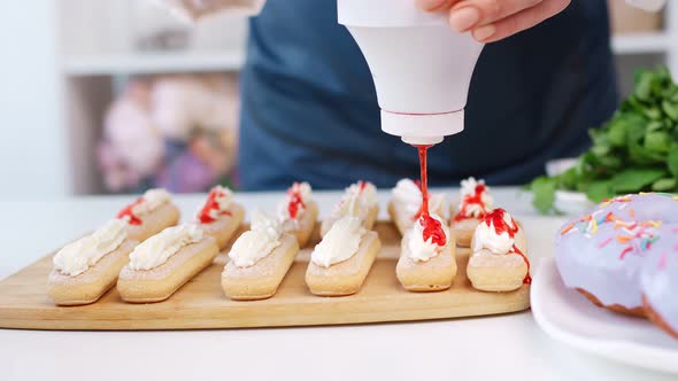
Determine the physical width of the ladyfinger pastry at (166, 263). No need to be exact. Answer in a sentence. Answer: A gripper closing on the ladyfinger pastry at (166, 263) needs an opening of about 26 millimetres.
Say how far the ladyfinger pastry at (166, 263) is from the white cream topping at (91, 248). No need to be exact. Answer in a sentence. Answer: A string stretched from the ladyfinger pastry at (166, 263) to the white cream topping at (91, 248) would measure 36 millimetres.
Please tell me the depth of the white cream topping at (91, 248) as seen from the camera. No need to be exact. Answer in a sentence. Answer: The white cream topping at (91, 248) is at a depth of 614 millimetres.
